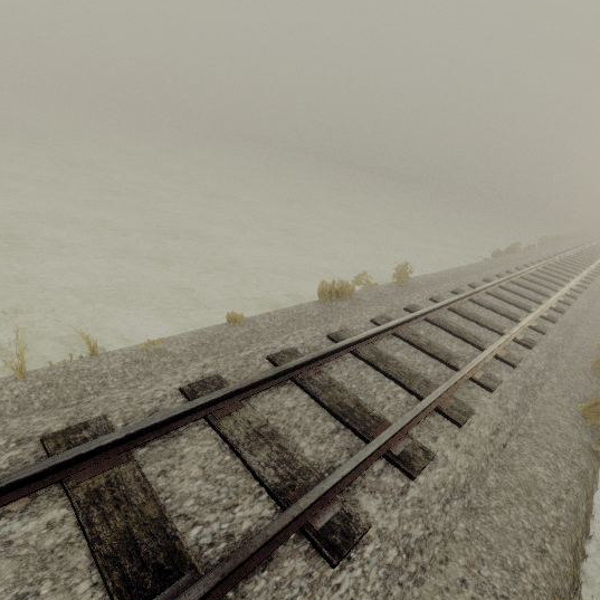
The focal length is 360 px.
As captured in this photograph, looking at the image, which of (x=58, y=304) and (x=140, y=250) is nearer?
(x=58, y=304)

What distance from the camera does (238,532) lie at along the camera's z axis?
2.97 metres

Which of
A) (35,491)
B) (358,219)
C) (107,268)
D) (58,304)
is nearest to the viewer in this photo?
(35,491)

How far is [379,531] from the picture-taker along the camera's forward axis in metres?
3.28

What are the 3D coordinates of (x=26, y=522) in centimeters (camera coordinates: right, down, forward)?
(-209, 170, 266)

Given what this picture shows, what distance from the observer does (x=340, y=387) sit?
197 inches

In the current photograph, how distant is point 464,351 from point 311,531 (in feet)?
17.1

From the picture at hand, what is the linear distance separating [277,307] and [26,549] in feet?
24.9

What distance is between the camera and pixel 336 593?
2725mm

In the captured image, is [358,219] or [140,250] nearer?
[140,250]

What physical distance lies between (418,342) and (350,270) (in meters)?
7.61

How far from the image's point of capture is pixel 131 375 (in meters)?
4.54

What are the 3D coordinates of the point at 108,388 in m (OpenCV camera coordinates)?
(-2.31, 1.07, 4.27)

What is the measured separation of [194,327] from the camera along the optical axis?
7976 millimetres

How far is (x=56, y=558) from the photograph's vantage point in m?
2.51

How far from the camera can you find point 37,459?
312cm

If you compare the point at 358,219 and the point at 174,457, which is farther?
the point at 358,219

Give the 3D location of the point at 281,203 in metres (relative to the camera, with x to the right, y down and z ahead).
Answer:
(-1.24, -6.20, 23.27)

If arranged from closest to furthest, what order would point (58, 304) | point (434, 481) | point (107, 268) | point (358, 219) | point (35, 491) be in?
point (35, 491) < point (434, 481) < point (58, 304) < point (107, 268) < point (358, 219)
